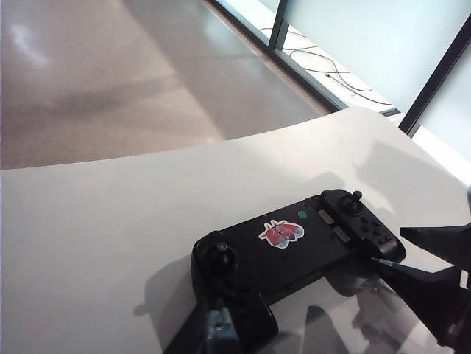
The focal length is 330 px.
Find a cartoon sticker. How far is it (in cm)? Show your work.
Pixel: (280, 232)
Opposite edges: (265, 228), (297, 239)
Apparent span = sqrt((297 - 265)^2 + (239 - 228)^2) = 34 px
Real span: about 3.5 cm
Distance from the camera = focal length * real span / apparent span = 330 * 3.5 / 34 = 34.0 cm
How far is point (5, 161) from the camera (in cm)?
121.0
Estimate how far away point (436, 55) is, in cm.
135.6
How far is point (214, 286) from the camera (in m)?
0.284
